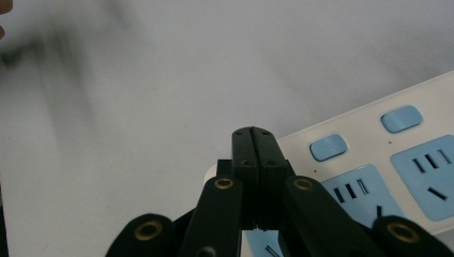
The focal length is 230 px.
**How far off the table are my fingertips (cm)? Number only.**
5.7

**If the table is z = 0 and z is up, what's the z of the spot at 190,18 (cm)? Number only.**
0.0

